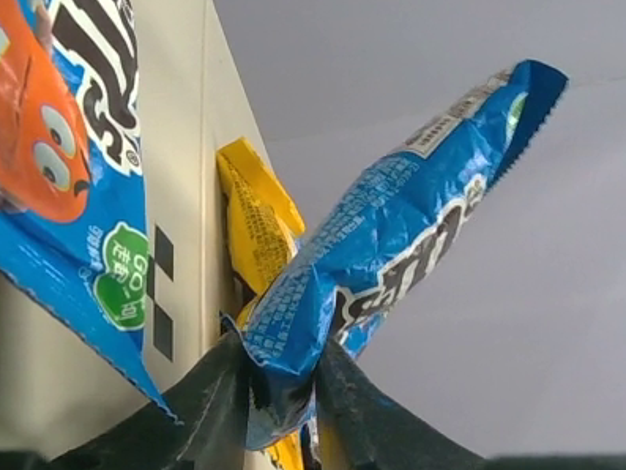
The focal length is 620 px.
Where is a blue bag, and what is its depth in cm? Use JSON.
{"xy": [398, 221], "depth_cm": 14.0}
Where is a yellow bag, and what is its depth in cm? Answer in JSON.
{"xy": [264, 218], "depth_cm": 23.3}
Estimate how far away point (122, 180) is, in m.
0.096
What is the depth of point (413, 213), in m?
0.142
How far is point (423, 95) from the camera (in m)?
0.715
